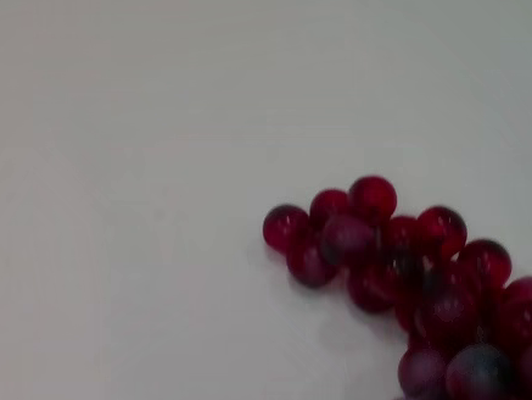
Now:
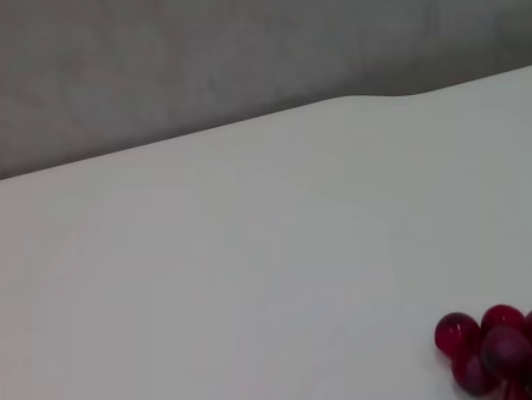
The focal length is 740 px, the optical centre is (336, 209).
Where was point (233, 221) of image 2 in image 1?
[39, 99]
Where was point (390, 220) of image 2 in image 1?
[223, 96]
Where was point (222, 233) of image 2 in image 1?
[26, 114]
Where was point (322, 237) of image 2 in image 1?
[146, 117]
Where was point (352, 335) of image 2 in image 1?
[182, 230]
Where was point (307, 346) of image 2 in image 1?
[131, 245]
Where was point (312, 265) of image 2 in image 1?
[135, 150]
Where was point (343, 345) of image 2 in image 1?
[173, 241]
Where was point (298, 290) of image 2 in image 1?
[120, 180]
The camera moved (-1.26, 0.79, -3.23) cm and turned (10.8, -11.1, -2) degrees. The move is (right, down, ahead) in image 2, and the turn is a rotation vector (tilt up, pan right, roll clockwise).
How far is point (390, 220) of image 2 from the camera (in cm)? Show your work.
In image 1: (223, 96)
Lens distortion: small
Without the rotation = (223, 96) rotated by (-10.8, 11.1, 2) degrees = (370, 236)
Parallax in x = 370 - 390 = -20 px
Pixels from centre = 370 - 336 = 34 px
Depth = (focal length * move right - pixels from centre * move ahead) / parallax = (740 * (-1.26) - 34 * (-3.23)) / (-20) = (-932.4 - (-109.82)) / (-20) = -822.58 / (-20) = 41.1 cm
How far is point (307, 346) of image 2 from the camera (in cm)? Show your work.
In image 1: (131, 245)
Lens distortion: small
Without the rotation = (131, 245) rotated by (-10.8, 11.1, 2) degrees = (273, 380)
Parallax in x = 273 - 307 = -34 px
Pixels from centre = 273 - 336 = -63 px
Depth = (focal length * move right - pixels from centre * move ahead) / parallax = (740 * (-1.26) - (-63) * (-3.23)) / (-34) = (-932.4 - 203.49) / (-34) = -1135.89 / (-34) = 33.4 cm
